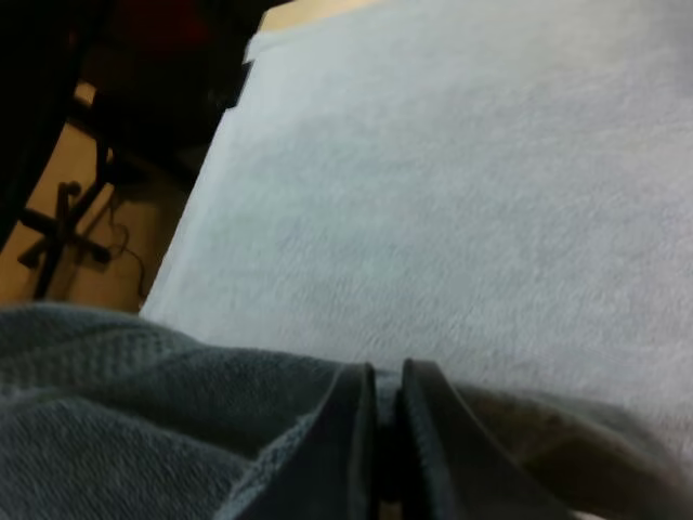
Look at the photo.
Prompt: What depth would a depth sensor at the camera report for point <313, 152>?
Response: 70.8 cm

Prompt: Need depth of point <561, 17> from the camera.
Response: 56.0 cm

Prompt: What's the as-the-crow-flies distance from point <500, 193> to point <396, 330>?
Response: 13.8 cm

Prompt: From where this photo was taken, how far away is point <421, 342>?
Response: 51.6 cm

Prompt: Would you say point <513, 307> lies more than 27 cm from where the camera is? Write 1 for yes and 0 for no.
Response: 1

